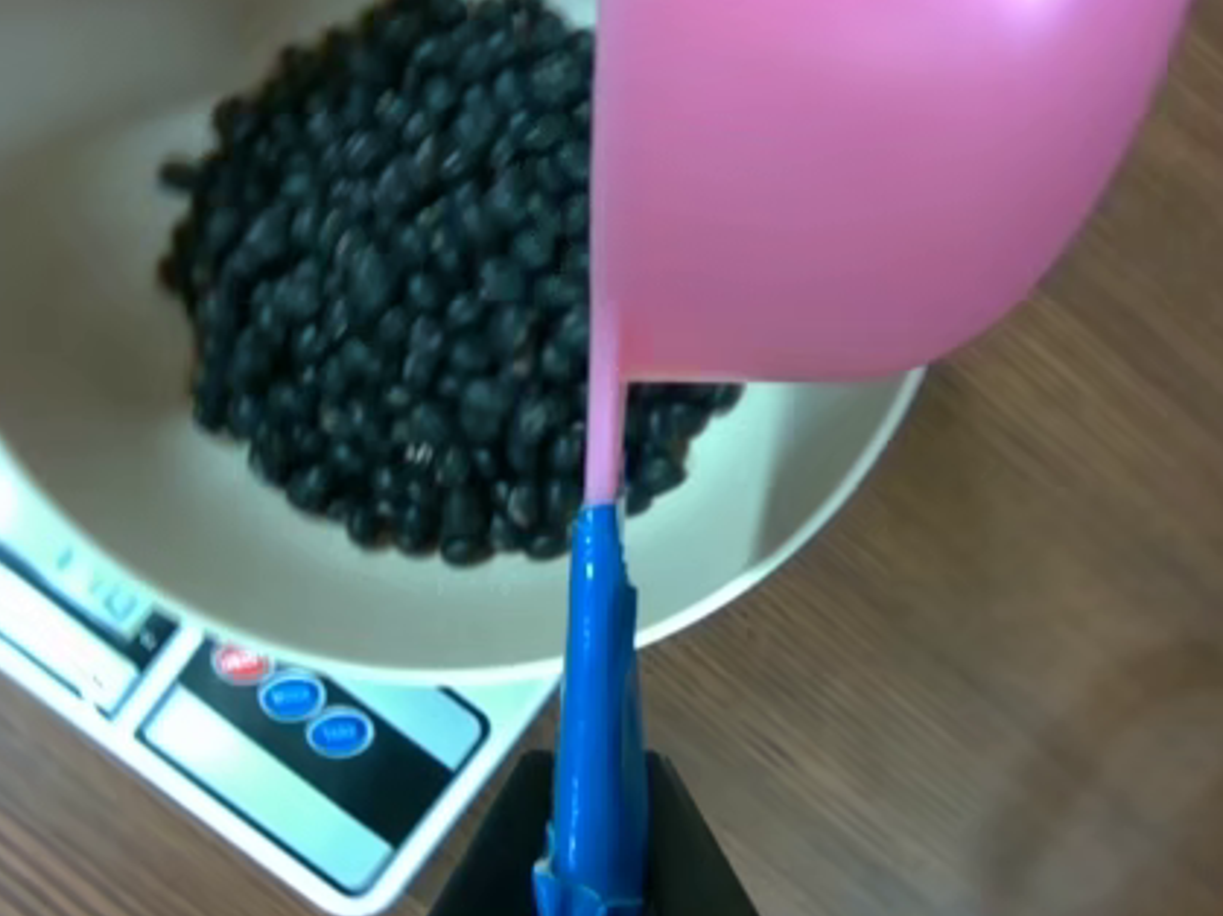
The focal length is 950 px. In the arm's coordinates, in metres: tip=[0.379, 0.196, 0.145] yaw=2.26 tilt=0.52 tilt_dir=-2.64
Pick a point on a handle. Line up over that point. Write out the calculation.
Handle: at (591, 873)
Where the gripper would land: (535, 632)
Offset right in the image ≈ -0.004 m
Offset up in the image ≈ 0.003 m
Image right, in the arm's axes = (cos(yaw), sin(yaw)) = (cos(2.26), sin(2.26)) = (-0.636, 0.772)
Image up, in the arm's axes = (-sin(yaw), cos(yaw)) = (-0.772, -0.636)
Move = offset right * image right + offset up * image up = -0.004 * (-0.636, 0.772) + 0.003 * (-0.772, -0.636) = (0.000, -0.005) m
Target = tip + move = (0.379, 0.196) + (0.000, -0.005) = (0.379, 0.191) m
Distance to move = sqrt(0.000^2 + (-0.005)^2) = 0.005 m
Already lined up (within 0.02 m)? 0.005 < 0.02, so yes
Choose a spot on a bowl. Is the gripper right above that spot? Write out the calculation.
Bowl: at (97, 27)
Where the gripper would land: (535, 632)
Offset right in the image ≈ -0.086 m
Offset up in the image ≈ 0.119 m
Image right, in the arm's axes = (cos(yaw), sin(yaw)) = (cos(2.26), sin(2.26)) = (-0.636, 0.772)
Image up, in the arm's axes = (-sin(yaw), cos(yaw)) = (-0.772, -0.636)
Move = offset right * image right + offset up * image up = -0.086 * (-0.636, 0.772) + 0.119 * (-0.772, -0.636) = (-0.037, -0.142) m
Target = tip + move = (0.379, 0.196) + (-0.037, -0.142) = (0.342, 0.054) m
Distance to move = sqrt((-0.037)^2 + (-0.142)^2) = 0.147 m
Lined up (within 0.02 m)? 0.147 >= 0.02, so no
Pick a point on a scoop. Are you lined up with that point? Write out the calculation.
Scoop: at (877, 86)
Where the gripper would land: (535, 632)
Offset right in the image ≈ 0.020 m
Offset up in the image ≈ 0.064 m
Image right, in the arm's axes = (cos(yaw), sin(yaw)) = (cos(2.26), sin(2.26)) = (-0.636, 0.772)
Image up, in the arm's axes = (-sin(yaw), cos(yaw)) = (-0.772, -0.636)
Move = offset right * image right + offset up * image up = 0.020 * (-0.636, 0.772) + 0.064 * (-0.772, -0.636) = (-0.062, -0.025) m
Target = tip + move = (0.379, 0.196) + (-0.062, -0.025) = (0.317, 0.171) m
Distance to move = sqrt((-0.062)^2 + (-0.025)^2) = 0.067 m
Lined up (within 0.02 m)? 0.067 >= 0.02, so no
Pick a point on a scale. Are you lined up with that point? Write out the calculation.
Scale: at (331, 768)
Where the gripper would land: (535, 632)
Offset right in the image ≈ -0.049 m
Offset up in the image ≈ -0.030 m
Image right, in the arm's axes = (cos(yaw), sin(yaw)) = (cos(2.26), sin(2.26)) = (-0.636, 0.772)
Image up, in the arm's axes = (-sin(yaw), cos(yaw)) = (-0.772, -0.636)
Move = offset right * image right + offset up * image up = -0.049 * (-0.636, 0.772) + (-0.030) * (-0.772, -0.636) = (0.054, -0.019) m
Target = tip + move = (0.379, 0.196) + (0.054, -0.019) = (0.433, 0.177) m
Distance to move = sqrt(0.054^2 + (-0.019)^2) = 0.057 m
Lined up (within 0.02 m)? 0.057 >= 0.02, so no
